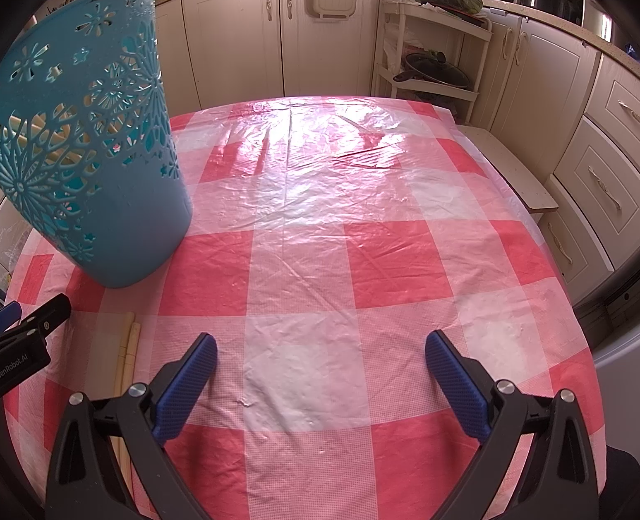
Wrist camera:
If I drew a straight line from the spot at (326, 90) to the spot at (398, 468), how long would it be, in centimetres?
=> The real-world distance between the spot at (326, 90) and the spot at (398, 468) is approximately 113cm.
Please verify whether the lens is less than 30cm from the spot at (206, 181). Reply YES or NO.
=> YES
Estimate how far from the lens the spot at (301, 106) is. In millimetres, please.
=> The z-distance from the camera to the spot at (301, 106) is 254mm.
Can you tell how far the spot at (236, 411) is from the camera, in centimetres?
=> Along the camera's viewing axis, the spot at (236, 411) is 9cm out.
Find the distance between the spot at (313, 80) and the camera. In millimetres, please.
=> The spot at (313, 80) has a depth from the camera of 840mm.
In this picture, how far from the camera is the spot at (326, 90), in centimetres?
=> Relative to the camera, the spot at (326, 90) sits at a depth of 88cm.
